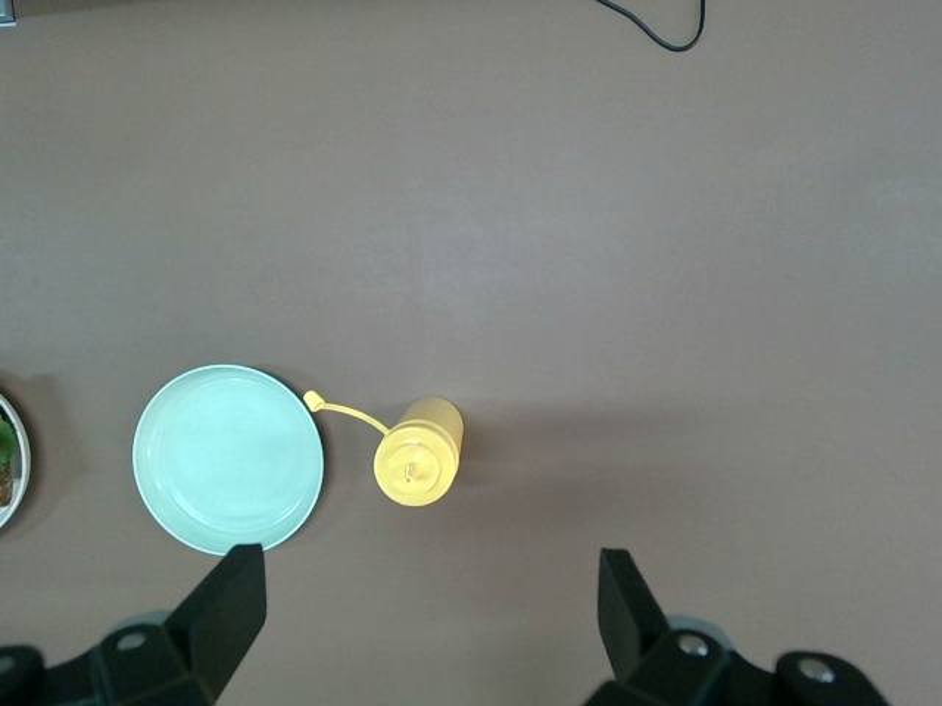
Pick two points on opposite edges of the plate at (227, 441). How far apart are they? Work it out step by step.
Physical size ≈ 19.7 cm
Edge pixels: (134, 472), (322, 444)
Size in the image = √((322 − 134)² + (472 − 444)²) = 190 px
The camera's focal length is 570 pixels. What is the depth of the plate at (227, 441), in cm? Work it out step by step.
Distance from the camera = focal length × physical size ÷ size in the image = 570 × 19.7 ÷ 190 = 59.1 cm
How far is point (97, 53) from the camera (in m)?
0.58
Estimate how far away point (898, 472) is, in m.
0.58
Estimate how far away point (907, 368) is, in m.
0.57
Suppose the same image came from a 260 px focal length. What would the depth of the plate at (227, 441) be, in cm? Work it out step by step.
Distance from the camera = focal length × physical size ÷ size in the image = 260 × 19.7 ÷ 190 = 27.0 cm
